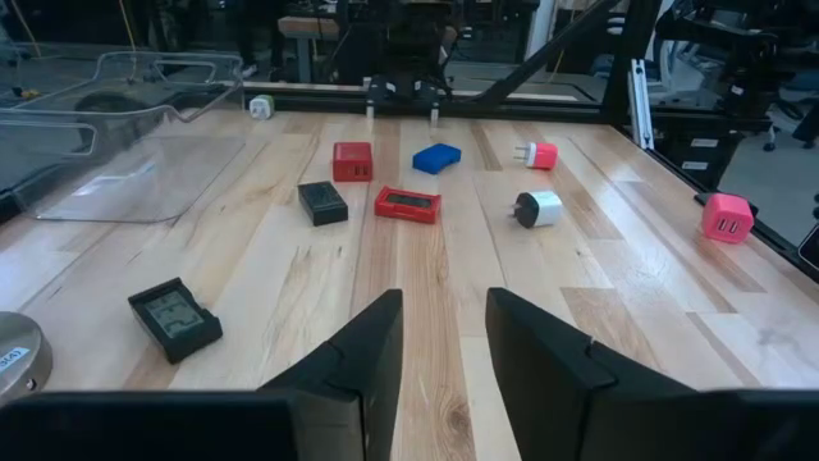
Starting at the camera, which would the arm touch after the longer straight move, the digital display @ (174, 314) or the red block @ (351, 153)? Answer in JSON.
Answer:
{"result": "the red block"}
Taking image rows numbered from the bottom, is the row of the digital display minus the row of the red block @ (351, 153) positive or negative? Answer in JSON.
Answer:
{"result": "negative"}
Numbering the items starting from the image's right edge, which gets number 1, the blue block @ (439, 155) or the digital display? Answer in JSON.
Answer:
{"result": "the blue block"}
After turning this image a quarter turn clockwise, is the digital display above or below the blue block @ (439, 155)? Answer in JSON.
Answer:
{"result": "above"}
Assuming the digital display and the red block @ (351, 153) were identical in real size, which would cover fewer pixels, the red block @ (351, 153) or the digital display? Answer in JSON.
Answer:
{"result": "the red block"}
